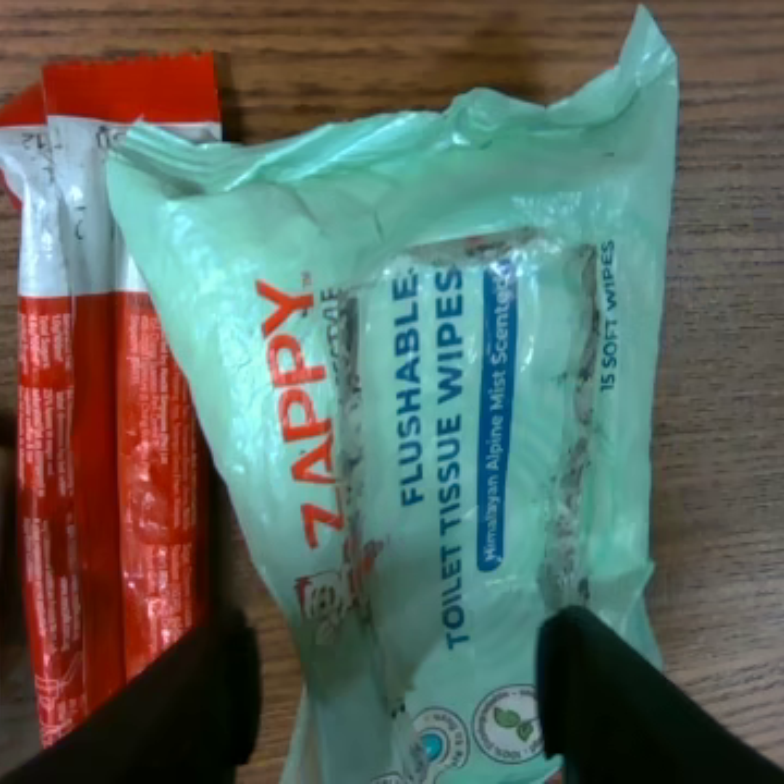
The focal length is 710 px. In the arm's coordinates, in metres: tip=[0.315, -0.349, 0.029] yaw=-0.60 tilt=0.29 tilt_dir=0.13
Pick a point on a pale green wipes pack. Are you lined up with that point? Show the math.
Pale green wipes pack: pixel (401, 262)
Where the gripper would land: (391, 621)
Offset right in the image ≈ 0.001 m
Offset up in the image ≈ 0.050 m
Image right, in the arm's axes = (cos(yaw), sin(yaw)) = (cos(-0.60), sin(-0.60)) = (0.825, -0.565)
Image up, in the arm's axes = (-sin(yaw), cos(yaw)) = (0.565, 0.825)
Move = offset right * image right + offset up * image up = 0.001 * (0.825, -0.565) + 0.050 * (0.565, 0.825) = (0.029, 0.041) m
Target = tip + move = (0.315, -0.349) + (0.029, 0.041) = (0.344, -0.308) m
Distance to move = sqrt(0.029^2 + 0.041^2) = 0.050 m
Lined up (within 0.02 m)? 0.050 >= 0.02, so no
